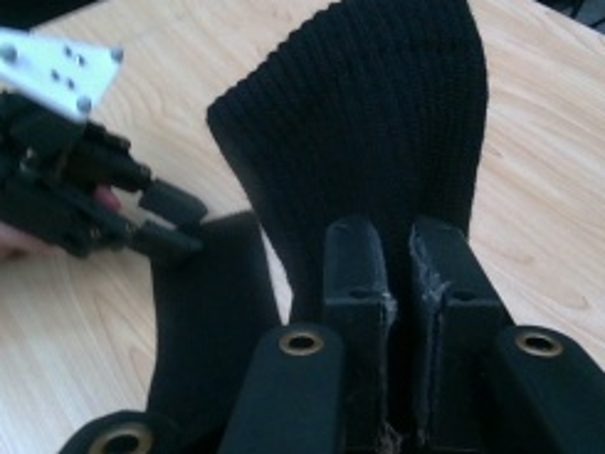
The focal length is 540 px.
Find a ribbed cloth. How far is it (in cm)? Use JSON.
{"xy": [349, 127], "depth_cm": 11.0}
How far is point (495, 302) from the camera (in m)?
0.077
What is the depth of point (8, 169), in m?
0.268
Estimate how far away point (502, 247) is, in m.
0.351
